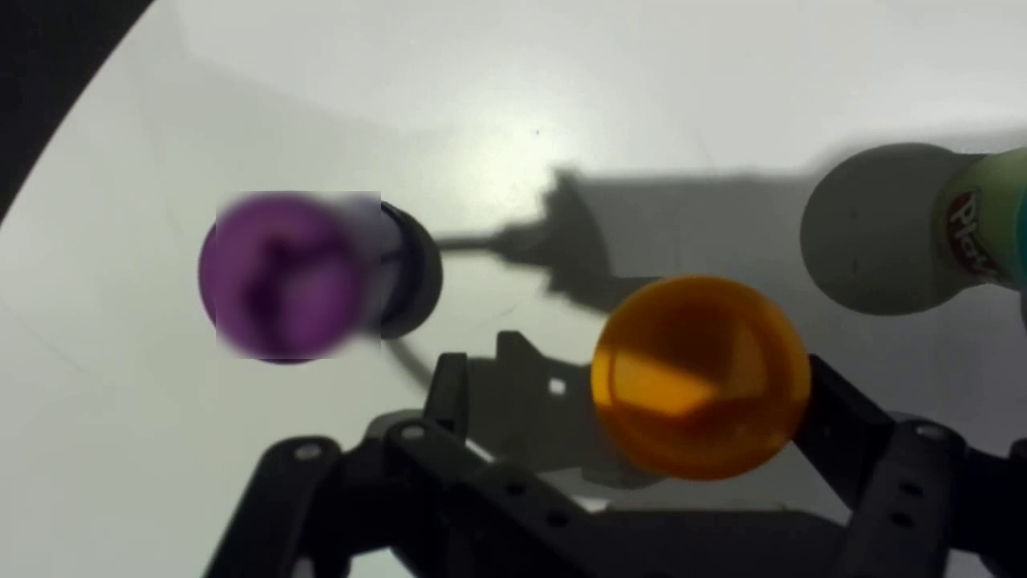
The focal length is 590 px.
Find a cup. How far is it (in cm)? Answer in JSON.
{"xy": [700, 377], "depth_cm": 14.5}
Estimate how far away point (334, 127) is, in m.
0.203
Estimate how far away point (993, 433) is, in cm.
18.9
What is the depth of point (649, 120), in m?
0.188
